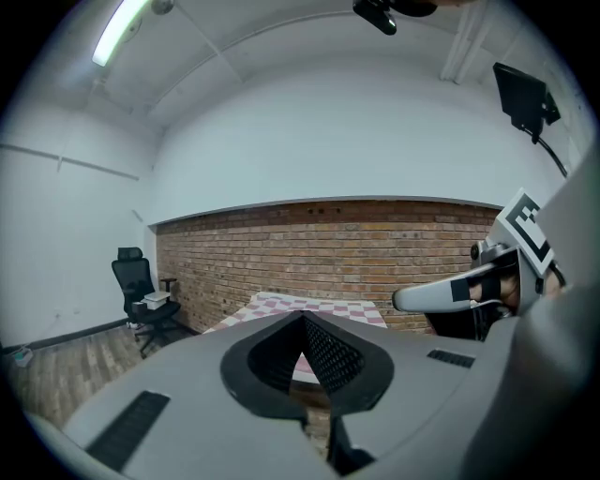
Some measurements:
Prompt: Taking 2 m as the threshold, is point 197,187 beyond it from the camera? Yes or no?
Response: No.

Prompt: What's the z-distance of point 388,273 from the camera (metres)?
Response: 0.857 m.

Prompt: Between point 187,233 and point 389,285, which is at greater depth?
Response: Point 187,233.

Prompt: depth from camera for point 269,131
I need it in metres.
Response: 0.946 m.

